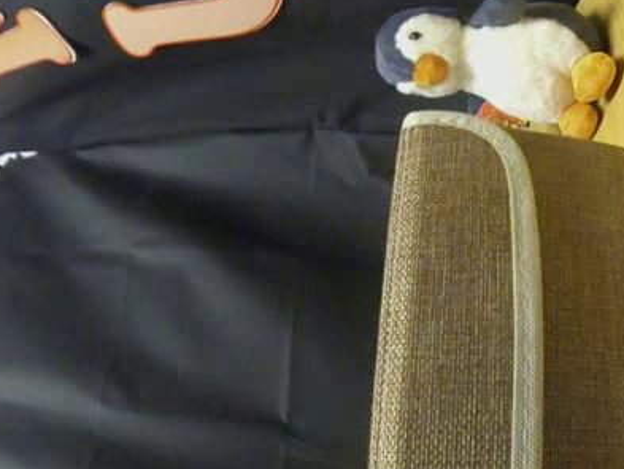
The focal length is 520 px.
Query: Tell me the distance from the viewpoint to the plush penguin at (504, 64).
Result: Somewhere near 424 mm.
Query: Who is nearer to the camera, the point at (219, 350) or the point at (553, 453)?
Result: Going with the point at (553, 453).
Query: how far is the point at (480, 223) from the plush penguin at (504, 64) in real life
Result: Somewhere around 329 mm.
Query: Need depth of the point at (319, 64) from the camera.
Result: About 907 mm.
Query: Can you tell how far the point at (142, 93) is from the camera?
Result: Roughly 1049 mm.
